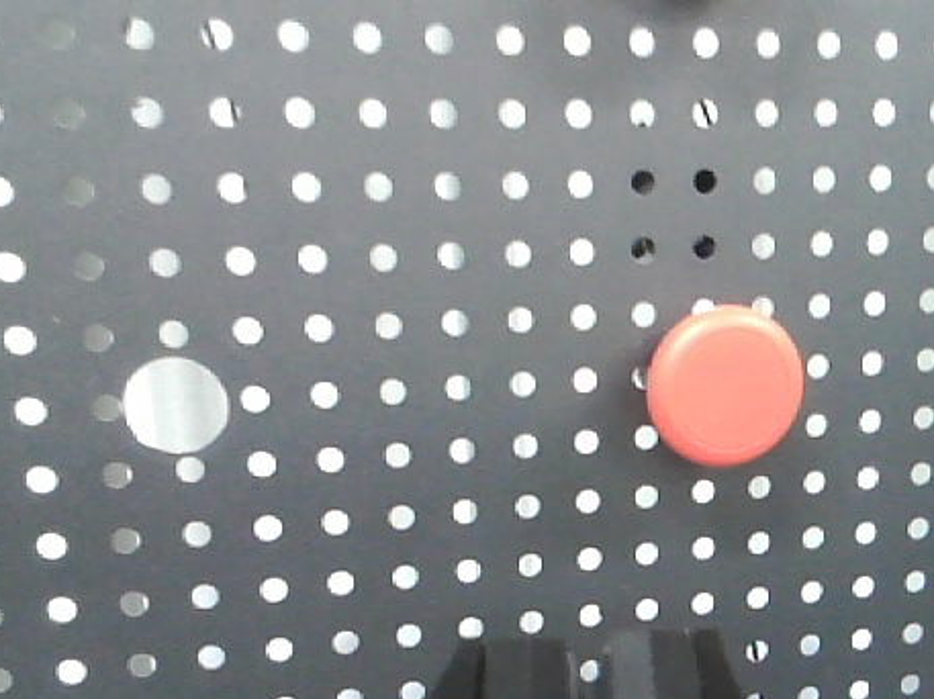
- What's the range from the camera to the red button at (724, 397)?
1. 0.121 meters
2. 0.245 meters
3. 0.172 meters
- 2
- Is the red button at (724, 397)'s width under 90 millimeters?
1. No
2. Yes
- 2
